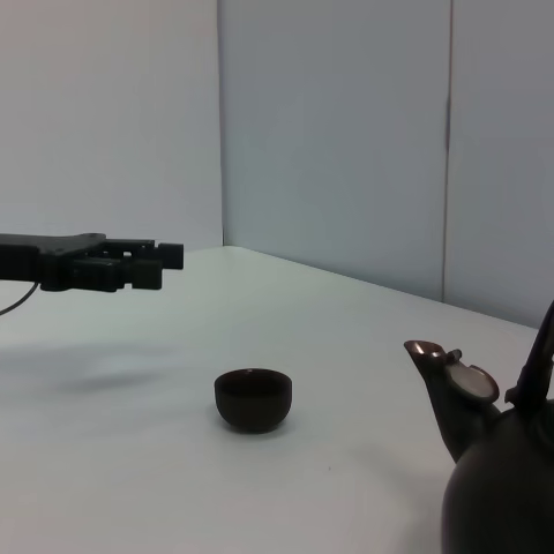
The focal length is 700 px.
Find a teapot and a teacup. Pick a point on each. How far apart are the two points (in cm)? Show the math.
Teapot: pixel (495, 491), depth ≈ 25.9 cm
Teacup: pixel (253, 398), depth ≈ 43.6 cm
Gap in the image plane ≈ 7.3 cm
Depth gap = 43.6 - 25.9 = 17.7 cm
Distance = √(gap in the image plane² + depth gap²) = √(7.3² + 17.7²) = 19.1 cm
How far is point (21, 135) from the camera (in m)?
0.84
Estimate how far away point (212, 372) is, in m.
0.55
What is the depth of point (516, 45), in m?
0.59
